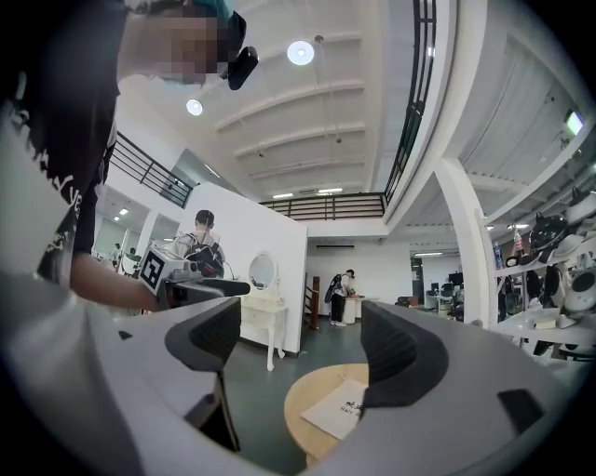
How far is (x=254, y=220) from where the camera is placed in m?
2.654

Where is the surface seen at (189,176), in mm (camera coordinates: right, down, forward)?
(-5403, -2797, 5548)

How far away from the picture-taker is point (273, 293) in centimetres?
204.9

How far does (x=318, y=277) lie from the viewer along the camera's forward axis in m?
3.479

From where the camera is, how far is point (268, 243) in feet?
7.895

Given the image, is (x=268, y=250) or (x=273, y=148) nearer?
(x=268, y=250)

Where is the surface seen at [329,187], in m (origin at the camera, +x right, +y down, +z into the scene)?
(1.474, -2.404, 7.048)

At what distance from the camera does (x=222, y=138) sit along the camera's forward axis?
4904 mm

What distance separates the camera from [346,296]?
12.651ft

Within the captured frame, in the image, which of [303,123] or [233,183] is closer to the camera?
[303,123]

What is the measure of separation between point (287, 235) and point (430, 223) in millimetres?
3603

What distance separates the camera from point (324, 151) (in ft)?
17.031

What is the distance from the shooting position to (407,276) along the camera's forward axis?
3.706 meters

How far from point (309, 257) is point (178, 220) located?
14.660 feet

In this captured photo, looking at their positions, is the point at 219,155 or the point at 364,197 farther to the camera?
the point at 219,155

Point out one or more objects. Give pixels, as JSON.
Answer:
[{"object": "bag", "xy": [346, 409]}]

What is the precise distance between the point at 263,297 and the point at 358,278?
10.539 ft

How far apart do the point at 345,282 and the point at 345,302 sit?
60.8 cm
